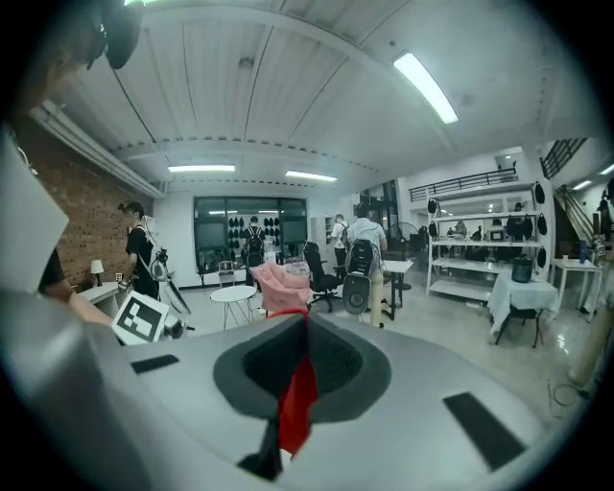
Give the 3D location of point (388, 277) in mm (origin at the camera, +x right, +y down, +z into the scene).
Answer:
(2029, 841, 3243)

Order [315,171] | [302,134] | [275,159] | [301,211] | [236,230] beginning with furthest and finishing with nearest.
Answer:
1. [301,211]
2. [236,230]
3. [315,171]
4. [275,159]
5. [302,134]

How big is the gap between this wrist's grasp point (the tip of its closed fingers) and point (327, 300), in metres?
2.48

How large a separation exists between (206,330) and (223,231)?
298.7 centimetres

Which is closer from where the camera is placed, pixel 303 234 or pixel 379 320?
pixel 379 320

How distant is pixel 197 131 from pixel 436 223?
4.31 meters

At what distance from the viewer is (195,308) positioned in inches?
88.08

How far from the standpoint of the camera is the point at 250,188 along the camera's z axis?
4024 millimetres

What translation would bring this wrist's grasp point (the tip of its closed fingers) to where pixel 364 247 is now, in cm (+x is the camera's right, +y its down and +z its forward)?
(61.9, -0.7, 134.9)

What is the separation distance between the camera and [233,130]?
171.5 cm

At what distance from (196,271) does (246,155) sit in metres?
3.24

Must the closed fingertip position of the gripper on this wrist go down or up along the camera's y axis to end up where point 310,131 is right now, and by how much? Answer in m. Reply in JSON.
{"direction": "up", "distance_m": 1.817}

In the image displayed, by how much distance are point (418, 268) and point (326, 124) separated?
4.47 meters

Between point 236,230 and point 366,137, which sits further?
point 236,230

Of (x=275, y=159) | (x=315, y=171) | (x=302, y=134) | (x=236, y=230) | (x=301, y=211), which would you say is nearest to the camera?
(x=302, y=134)

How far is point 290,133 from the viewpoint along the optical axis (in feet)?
6.48

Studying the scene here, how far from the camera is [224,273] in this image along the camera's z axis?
11.735 ft

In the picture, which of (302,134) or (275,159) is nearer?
(302,134)

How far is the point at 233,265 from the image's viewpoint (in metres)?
3.96

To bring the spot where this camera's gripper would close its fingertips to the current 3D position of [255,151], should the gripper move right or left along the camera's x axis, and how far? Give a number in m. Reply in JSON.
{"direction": "left", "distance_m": 0.829}

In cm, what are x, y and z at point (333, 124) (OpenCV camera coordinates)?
(41.2, -177.2, 177.4)

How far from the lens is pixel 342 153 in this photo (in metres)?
2.62

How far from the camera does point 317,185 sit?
4483 mm

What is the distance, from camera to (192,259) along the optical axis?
3355mm

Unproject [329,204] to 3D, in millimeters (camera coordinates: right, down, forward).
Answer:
(861, -1399, 5083)

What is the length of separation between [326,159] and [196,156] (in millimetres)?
2592

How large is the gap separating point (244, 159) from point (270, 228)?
2312 mm
